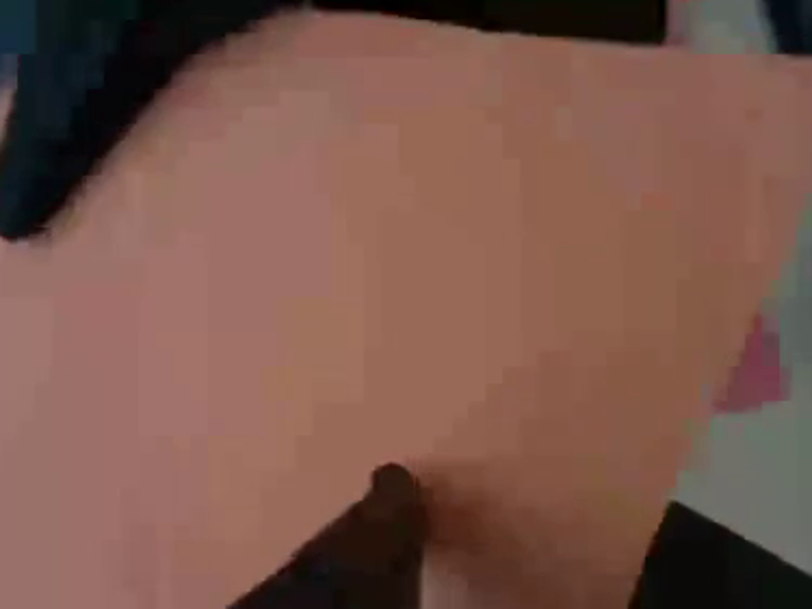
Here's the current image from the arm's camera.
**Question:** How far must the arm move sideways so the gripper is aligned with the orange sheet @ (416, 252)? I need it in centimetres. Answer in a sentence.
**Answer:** It comes to 1.4 centimeters to the left.

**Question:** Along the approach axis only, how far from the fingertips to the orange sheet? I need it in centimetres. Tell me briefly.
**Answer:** Looks like 2.4 centimeters.

